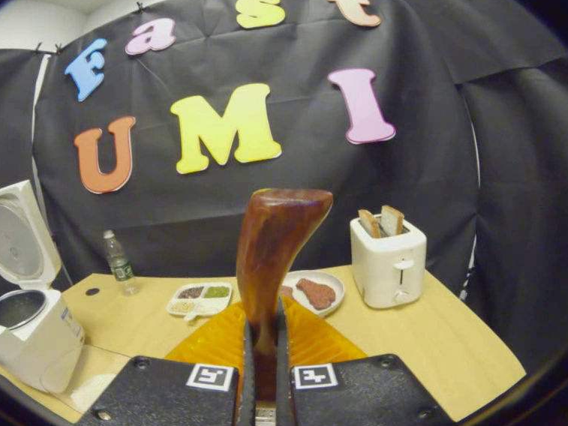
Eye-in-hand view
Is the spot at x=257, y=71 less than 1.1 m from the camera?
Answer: yes
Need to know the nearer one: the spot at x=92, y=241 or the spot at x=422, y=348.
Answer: Looks like the spot at x=422, y=348.
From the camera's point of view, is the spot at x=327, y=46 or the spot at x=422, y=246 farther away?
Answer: The spot at x=327, y=46 is further.
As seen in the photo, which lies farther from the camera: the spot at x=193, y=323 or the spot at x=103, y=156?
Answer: The spot at x=103, y=156 is the farther one.
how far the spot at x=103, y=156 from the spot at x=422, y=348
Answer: Estimated: 1.113 m.
